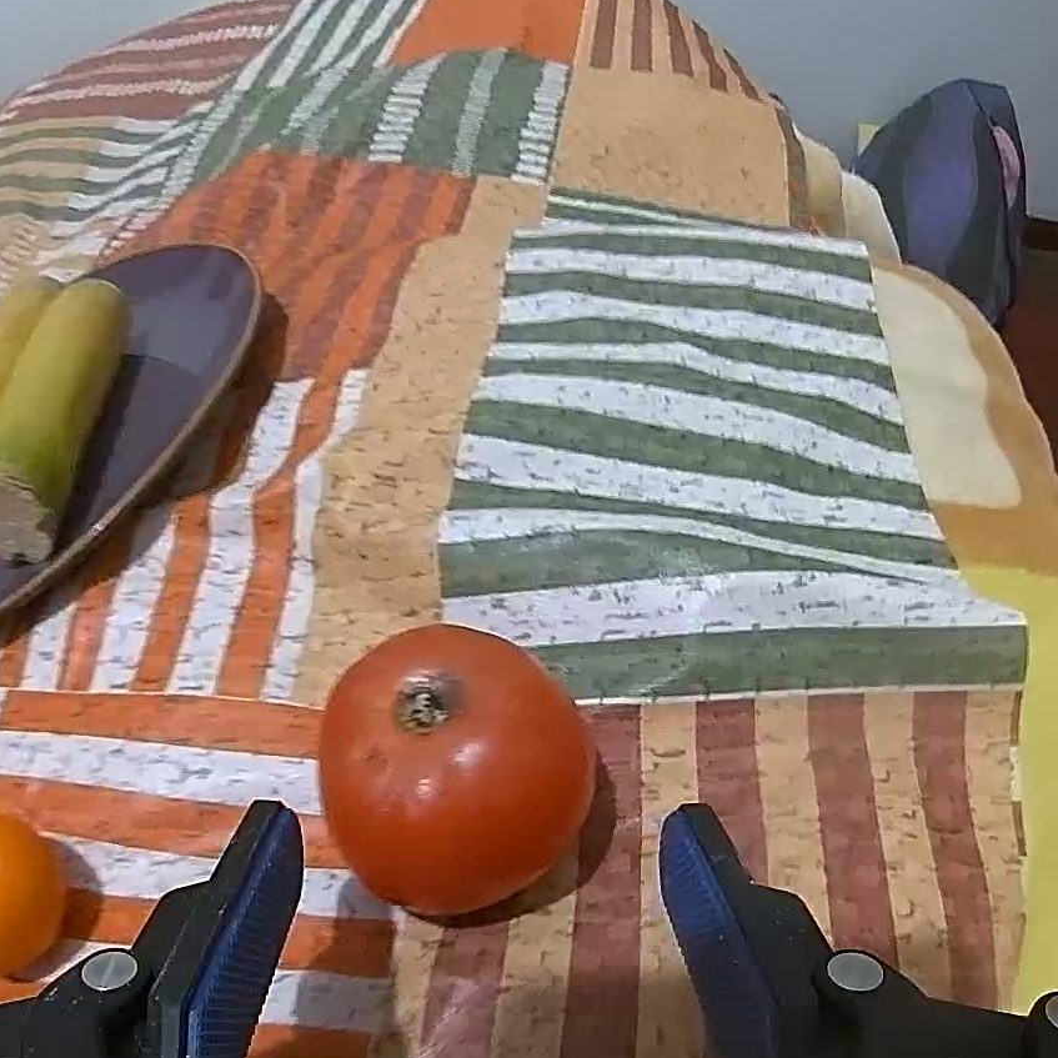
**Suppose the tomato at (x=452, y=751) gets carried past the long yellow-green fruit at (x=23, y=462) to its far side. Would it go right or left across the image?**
left

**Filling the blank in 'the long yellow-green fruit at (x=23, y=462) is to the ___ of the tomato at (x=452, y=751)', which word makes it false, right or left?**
right

